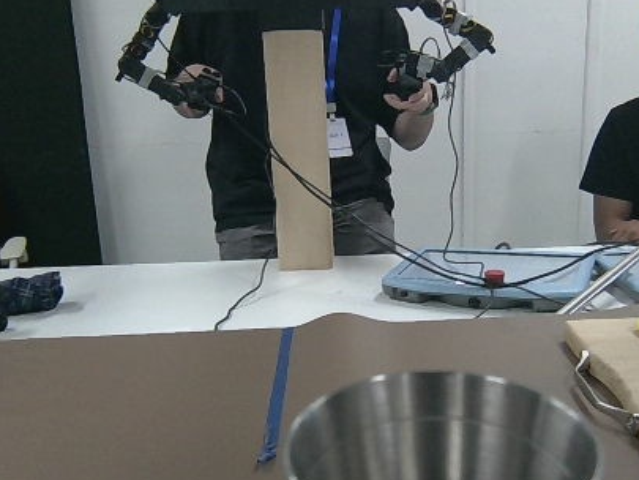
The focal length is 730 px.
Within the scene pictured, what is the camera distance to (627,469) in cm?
40.1

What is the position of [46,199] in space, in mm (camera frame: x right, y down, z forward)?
(-857, -124, 2406)

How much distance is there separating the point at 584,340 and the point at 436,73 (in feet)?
2.744

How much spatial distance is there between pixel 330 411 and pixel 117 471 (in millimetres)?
310

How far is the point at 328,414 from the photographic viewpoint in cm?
17.1

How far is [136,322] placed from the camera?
3.421 feet

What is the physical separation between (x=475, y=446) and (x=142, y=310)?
38.44 inches

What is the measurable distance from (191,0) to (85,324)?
1.743 ft

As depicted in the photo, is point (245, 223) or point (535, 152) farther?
point (535, 152)

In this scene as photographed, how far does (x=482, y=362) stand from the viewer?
1.858ft

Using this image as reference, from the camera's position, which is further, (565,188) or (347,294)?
(565,188)

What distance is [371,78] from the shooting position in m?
1.623

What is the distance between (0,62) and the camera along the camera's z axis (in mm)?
2334

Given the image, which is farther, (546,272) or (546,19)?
(546,19)

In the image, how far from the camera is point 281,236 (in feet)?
4.180

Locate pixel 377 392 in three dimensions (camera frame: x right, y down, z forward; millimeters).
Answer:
(14, 38, 179)

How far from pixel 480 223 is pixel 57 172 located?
1.412 m

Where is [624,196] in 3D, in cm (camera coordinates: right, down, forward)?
(75.2, -10.9, 177.5)

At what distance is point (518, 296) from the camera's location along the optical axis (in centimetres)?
98.6

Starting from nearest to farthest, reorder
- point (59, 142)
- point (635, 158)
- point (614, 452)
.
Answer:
point (614, 452) < point (635, 158) < point (59, 142)

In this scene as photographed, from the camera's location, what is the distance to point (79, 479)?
0.434 m

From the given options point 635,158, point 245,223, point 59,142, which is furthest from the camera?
point 59,142

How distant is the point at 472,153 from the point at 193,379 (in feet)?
6.917
